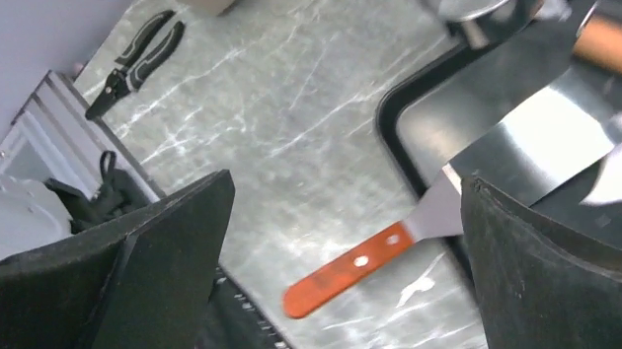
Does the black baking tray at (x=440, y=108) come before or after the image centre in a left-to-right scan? after
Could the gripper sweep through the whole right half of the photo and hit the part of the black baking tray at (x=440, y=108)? yes
